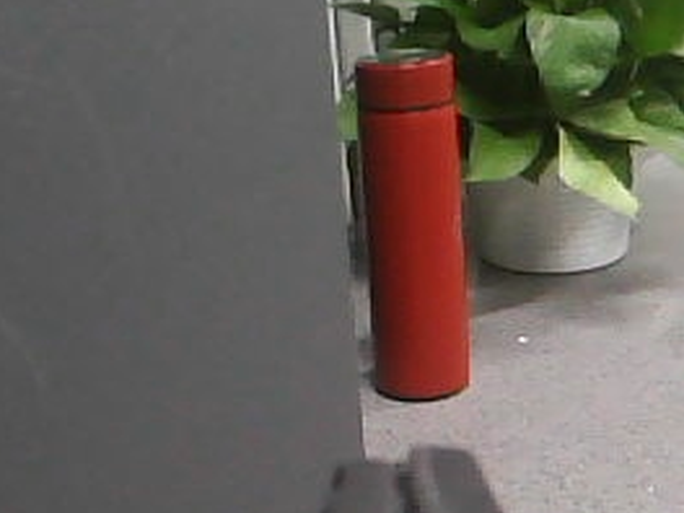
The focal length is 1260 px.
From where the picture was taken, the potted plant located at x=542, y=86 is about 88.7 cm away.
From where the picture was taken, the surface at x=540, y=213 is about 101.3 cm away.
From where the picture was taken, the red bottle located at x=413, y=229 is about 79.2 cm away.
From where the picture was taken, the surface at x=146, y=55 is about 30.3 cm away.
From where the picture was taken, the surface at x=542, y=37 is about 88.1 cm away.
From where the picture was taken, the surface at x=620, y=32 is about 92.1 cm away.
